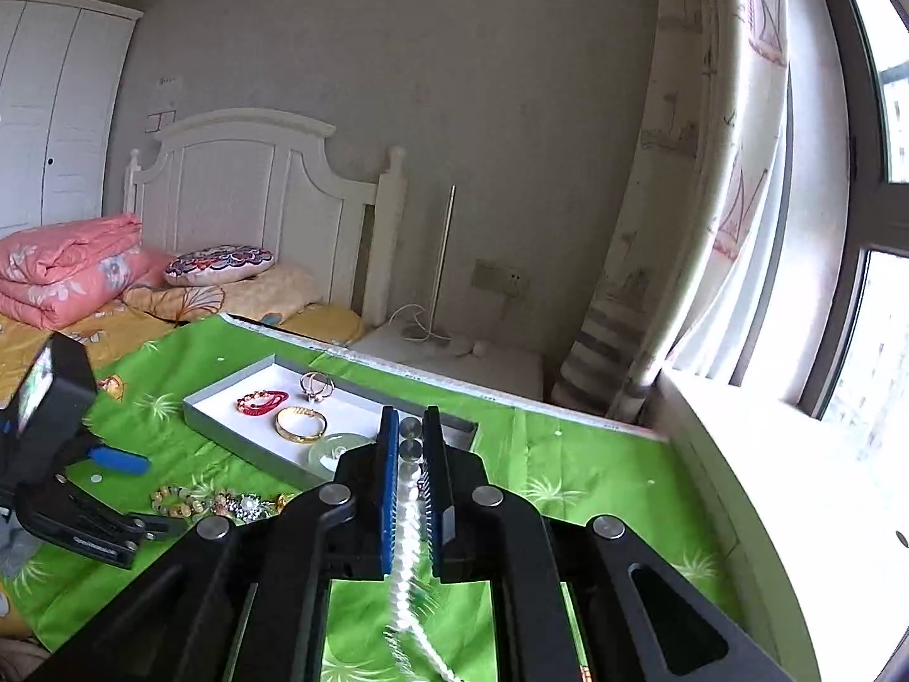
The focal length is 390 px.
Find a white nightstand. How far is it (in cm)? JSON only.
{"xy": [504, 369], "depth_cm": 103.9}
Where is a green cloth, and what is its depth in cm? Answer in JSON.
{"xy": [574, 469], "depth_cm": 41.3}
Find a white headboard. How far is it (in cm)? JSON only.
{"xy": [232, 176], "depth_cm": 135.2}
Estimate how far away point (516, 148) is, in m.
1.063
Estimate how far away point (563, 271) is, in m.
1.110
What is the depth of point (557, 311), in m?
1.145
